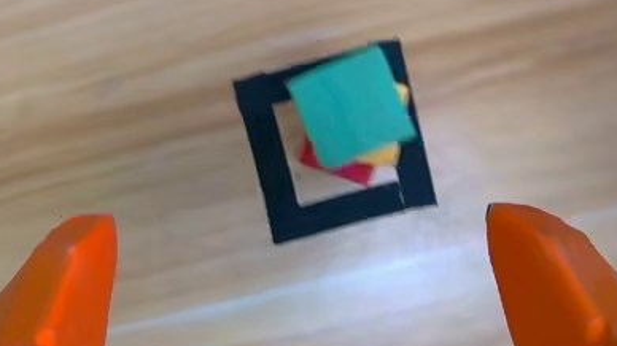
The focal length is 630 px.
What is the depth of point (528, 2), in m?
0.362
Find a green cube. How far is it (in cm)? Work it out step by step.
Location: (349, 100)
Opposite edges: (306, 127), (397, 89)
Size in the image = sqrt((397 - 306)^2 + (127 - 89)^2) = 99 px
Actual size ≈ 4.6 cm
Distance = focal length * actual size / size in the image = 630 * 4.6 / 99 = 29.3 cm
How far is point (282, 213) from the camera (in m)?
0.383
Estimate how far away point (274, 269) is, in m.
0.386
